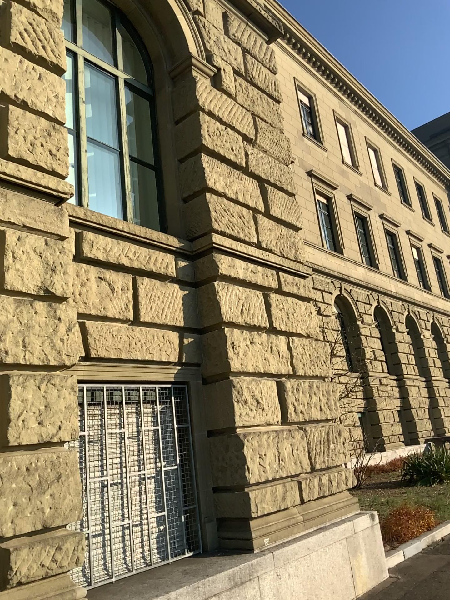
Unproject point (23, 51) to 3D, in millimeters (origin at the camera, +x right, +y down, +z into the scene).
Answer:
(-1604, -1936, 3988)

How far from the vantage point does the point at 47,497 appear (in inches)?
121

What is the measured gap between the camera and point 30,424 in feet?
10.3

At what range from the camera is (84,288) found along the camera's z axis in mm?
4156

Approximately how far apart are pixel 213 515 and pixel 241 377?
1299 millimetres

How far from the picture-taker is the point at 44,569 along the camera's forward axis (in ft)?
9.84

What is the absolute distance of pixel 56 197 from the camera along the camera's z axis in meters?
3.85

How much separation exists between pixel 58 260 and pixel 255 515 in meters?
2.96

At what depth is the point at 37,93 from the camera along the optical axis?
3.95 metres

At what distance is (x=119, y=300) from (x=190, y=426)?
1436 millimetres

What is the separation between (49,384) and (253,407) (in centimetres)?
224

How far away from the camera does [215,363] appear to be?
4965 mm

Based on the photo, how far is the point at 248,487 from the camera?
463 centimetres

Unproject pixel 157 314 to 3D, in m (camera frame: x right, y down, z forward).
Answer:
(-0.65, 0.20, 4.86)

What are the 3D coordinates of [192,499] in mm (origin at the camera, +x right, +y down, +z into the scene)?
(-299, 1938, 4699)

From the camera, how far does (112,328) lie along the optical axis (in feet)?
14.2
